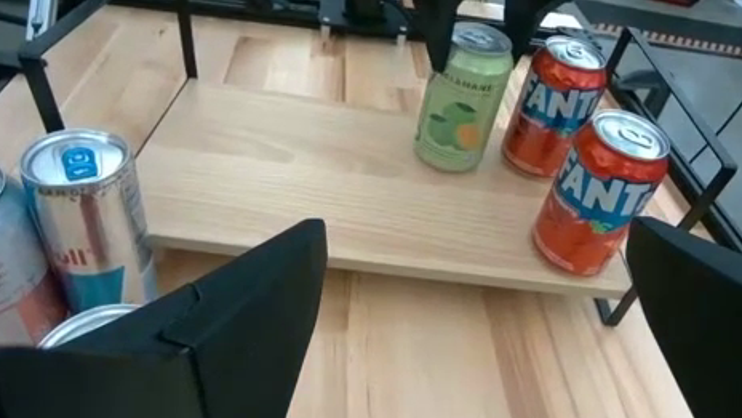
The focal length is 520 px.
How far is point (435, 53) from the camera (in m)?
0.41
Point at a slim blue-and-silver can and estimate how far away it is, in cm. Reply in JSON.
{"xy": [77, 165], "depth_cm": 27.4}
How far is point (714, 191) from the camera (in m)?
0.34
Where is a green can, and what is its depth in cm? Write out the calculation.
Location: (467, 87)
Edge pixels: (438, 168), (487, 26)
Size in pixels = sqrt((487 - 438)**2 + (168 - 26)**2) = 150 px
Physical size ~ 13.1 cm
Distance = focal length * physical size / size in pixels = 520 * 13.1 / 150 = 45.4 cm
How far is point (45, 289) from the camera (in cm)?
30.4
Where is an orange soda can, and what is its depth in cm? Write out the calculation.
Location: (563, 85)
Edge pixels: (532, 173), (580, 41)
Size in pixels = sqrt((580 - 532)**2 + (173 - 41)**2) = 140 px
Physical size ~ 12.5 cm
Distance = focal length * physical size / size in pixels = 520 * 12.5 / 140 = 46.4 cm
